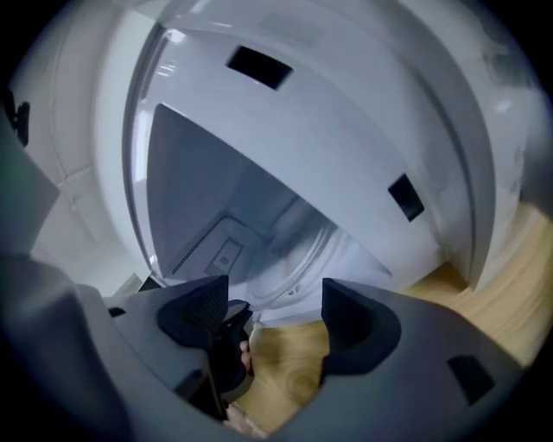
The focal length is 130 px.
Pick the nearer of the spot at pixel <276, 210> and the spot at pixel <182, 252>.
The spot at pixel <182, 252>

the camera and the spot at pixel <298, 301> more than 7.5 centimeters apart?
Yes

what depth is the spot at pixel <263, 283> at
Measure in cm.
24.7 centimeters

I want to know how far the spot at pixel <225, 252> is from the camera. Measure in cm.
34.0 centimeters

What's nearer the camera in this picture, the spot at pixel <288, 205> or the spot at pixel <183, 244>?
The spot at pixel <183, 244>

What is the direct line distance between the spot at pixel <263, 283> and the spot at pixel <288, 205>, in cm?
20.9 centimeters

